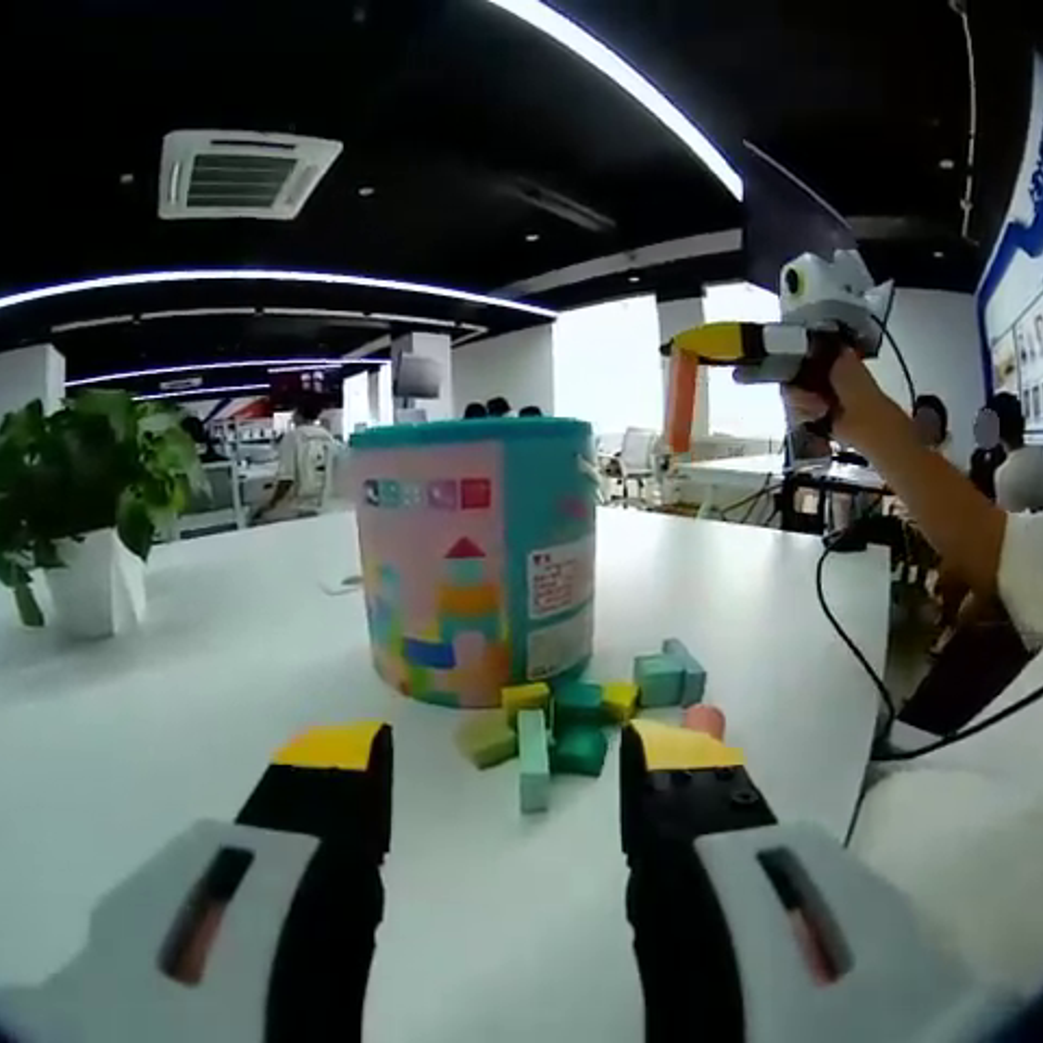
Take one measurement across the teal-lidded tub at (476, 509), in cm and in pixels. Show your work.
Physical size ≈ 17.1 cm
Edges: (364, 571), (594, 554)
Size in the image = √((594 - 364)² + (571 - 554)²) = 231 px
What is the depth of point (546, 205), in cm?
314.9
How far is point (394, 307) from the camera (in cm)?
545.2
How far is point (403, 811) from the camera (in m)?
0.216
